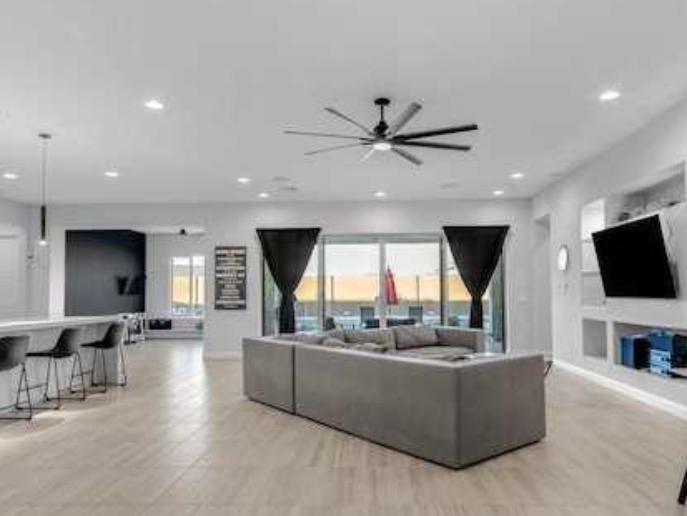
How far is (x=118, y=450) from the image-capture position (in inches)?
152

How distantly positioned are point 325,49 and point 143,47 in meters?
1.33

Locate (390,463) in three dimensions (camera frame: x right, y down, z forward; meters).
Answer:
(0.36, 1.54, 3.38)

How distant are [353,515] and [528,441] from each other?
1856mm

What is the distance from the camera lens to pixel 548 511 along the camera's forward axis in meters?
2.56

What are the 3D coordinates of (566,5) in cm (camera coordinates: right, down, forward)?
(144, -161, 297)

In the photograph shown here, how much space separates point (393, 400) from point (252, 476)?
3.94ft

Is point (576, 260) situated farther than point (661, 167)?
Yes

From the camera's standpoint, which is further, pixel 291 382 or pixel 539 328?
pixel 539 328

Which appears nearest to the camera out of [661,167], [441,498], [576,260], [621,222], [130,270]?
[441,498]

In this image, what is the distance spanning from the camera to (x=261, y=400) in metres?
5.32

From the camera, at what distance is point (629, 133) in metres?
5.34

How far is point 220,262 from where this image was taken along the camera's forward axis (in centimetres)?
926

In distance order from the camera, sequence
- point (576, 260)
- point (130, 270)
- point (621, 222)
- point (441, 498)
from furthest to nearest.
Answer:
point (130, 270)
point (576, 260)
point (621, 222)
point (441, 498)

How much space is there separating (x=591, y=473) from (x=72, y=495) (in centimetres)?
347

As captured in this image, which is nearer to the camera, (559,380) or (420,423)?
(420,423)

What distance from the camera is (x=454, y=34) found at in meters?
3.33

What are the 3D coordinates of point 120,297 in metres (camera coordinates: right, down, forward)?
(-5.82, 1.07, 12.56)

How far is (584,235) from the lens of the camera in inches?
262

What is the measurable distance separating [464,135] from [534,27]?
224 centimetres

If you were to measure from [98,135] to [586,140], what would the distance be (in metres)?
5.74

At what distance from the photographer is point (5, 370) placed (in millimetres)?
4741

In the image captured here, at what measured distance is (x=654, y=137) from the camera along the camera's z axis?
4.89 meters
